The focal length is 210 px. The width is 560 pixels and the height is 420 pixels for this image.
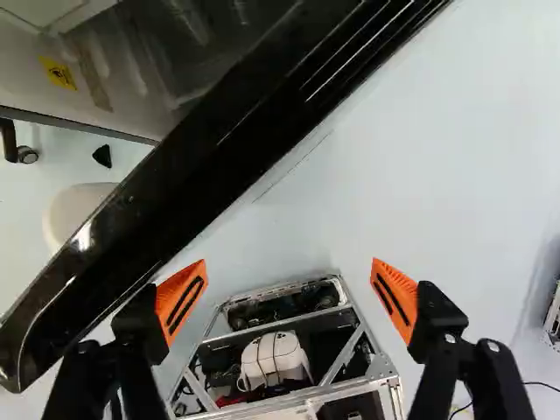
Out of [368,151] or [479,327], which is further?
[479,327]

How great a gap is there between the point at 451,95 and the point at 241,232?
3.318ft

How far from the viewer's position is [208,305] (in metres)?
0.988

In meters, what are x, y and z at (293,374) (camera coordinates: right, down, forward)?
(0.015, 0.400, 0.539)

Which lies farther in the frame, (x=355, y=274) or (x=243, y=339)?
(x=355, y=274)

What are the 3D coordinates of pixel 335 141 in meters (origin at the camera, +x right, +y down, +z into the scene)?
(0.192, -0.316, 0.841)

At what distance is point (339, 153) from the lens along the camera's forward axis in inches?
33.58

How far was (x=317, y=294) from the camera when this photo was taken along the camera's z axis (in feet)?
2.884

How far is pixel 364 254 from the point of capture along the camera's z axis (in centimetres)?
94.4

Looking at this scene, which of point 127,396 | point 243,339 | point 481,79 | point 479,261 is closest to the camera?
point 127,396

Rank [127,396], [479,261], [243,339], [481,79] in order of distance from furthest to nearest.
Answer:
[479,261] → [481,79] → [243,339] → [127,396]

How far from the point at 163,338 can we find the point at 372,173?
2.971 ft

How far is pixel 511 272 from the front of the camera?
0.974 m

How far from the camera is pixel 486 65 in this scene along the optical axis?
30.62 inches

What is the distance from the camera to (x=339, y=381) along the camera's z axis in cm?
45.2

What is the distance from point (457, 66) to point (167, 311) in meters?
1.172

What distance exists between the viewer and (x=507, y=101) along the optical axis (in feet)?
2.647

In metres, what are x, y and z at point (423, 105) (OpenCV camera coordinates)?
(0.536, -0.451, 0.813)

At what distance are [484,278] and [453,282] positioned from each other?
0.153 m

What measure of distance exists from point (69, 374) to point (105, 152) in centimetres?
103.5

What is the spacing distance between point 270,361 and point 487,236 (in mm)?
1075

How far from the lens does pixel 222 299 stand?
98.0 centimetres

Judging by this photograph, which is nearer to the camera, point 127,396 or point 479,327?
point 127,396
